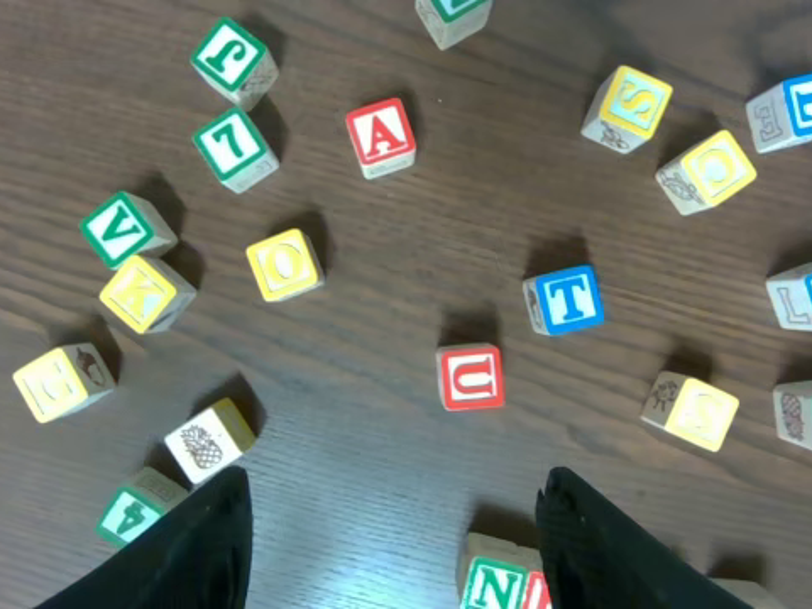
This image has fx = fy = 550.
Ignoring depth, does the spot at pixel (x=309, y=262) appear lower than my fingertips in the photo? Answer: No
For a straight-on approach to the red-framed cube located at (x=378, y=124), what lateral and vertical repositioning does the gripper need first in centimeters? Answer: Left by 0.6 cm / up by 3.2 cm
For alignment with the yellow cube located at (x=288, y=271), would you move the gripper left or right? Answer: Left
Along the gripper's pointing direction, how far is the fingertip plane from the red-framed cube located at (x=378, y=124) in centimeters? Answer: 22.0 cm
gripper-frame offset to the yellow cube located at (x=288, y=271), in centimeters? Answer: Left by 5.2 cm / down by 3.6 cm / forward by 18.8 cm
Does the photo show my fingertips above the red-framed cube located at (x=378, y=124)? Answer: No
